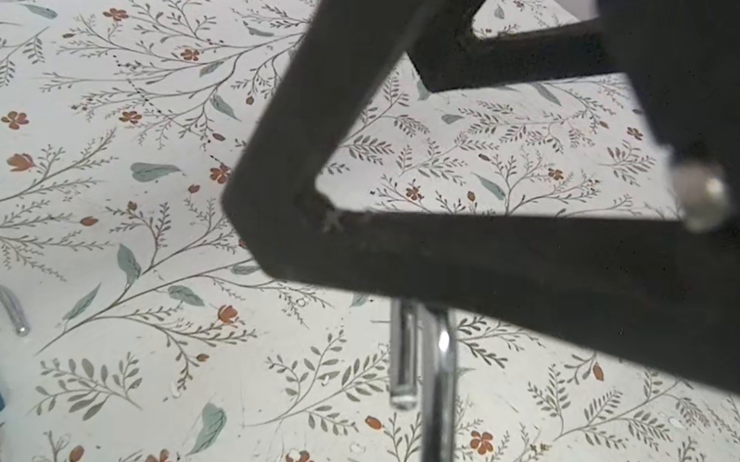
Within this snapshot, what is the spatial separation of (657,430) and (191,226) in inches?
12.44

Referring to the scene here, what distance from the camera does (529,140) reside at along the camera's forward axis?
1.819 ft

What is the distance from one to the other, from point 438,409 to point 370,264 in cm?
2.6

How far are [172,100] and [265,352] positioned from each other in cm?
21.6

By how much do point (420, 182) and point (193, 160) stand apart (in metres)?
0.169

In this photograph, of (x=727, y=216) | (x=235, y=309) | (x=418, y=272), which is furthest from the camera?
(x=235, y=309)

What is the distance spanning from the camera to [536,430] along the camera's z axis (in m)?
0.368

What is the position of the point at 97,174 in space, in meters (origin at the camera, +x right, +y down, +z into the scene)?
(-0.181, -0.035, 0.407)

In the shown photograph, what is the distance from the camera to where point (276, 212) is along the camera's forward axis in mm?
87

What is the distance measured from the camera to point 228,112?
478mm

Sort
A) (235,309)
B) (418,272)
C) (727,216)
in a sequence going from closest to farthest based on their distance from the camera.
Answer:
(727,216), (418,272), (235,309)

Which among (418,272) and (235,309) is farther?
(235,309)

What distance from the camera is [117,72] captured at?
1.560ft

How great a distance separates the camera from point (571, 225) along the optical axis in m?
0.073

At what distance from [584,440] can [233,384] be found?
0.680 feet

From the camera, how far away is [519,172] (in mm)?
520

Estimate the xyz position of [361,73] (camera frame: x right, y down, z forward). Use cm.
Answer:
(-0.1, -1.6, 6.7)

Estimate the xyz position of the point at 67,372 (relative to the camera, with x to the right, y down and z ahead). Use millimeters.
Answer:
(-157, 69, 320)

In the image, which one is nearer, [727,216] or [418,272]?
[727,216]

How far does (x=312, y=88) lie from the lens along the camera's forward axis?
7.2 cm

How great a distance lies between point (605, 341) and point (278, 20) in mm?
561

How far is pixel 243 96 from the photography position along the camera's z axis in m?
0.495
